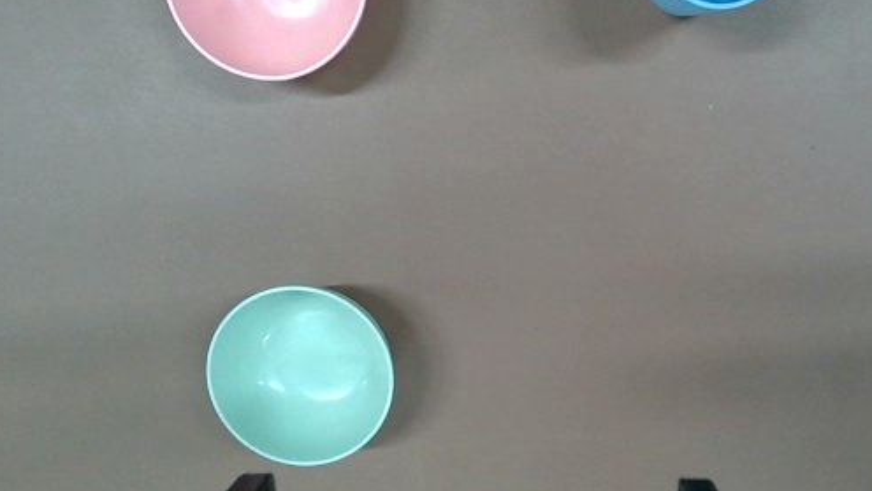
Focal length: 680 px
What's the green bowl at 299,358's width? I need it in m. A rough figure will do.
The width across the green bowl at 299,358 works out to 0.13 m.
